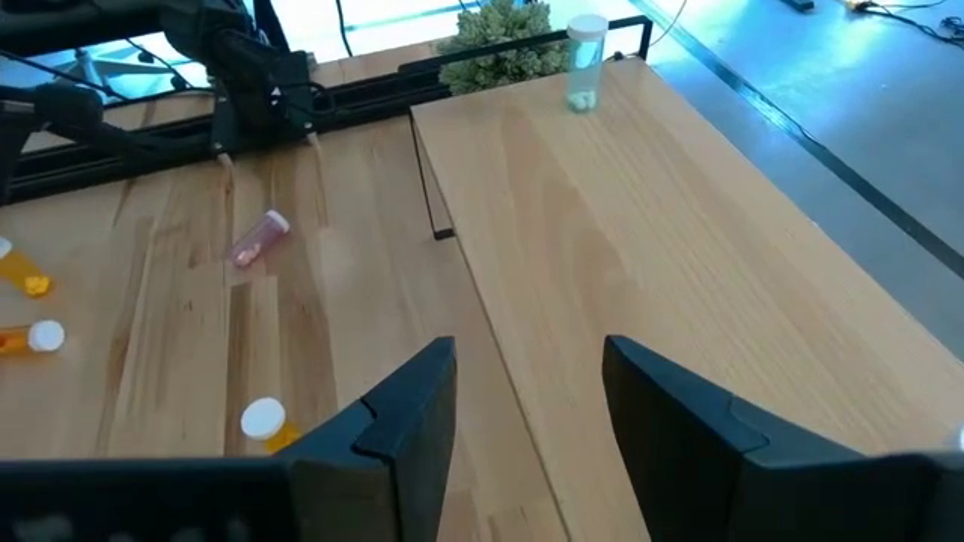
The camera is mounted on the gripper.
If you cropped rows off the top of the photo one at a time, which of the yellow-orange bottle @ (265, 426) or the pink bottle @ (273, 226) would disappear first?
the pink bottle
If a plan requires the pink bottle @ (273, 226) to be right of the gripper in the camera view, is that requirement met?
no
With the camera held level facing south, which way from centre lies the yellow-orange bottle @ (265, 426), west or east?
east
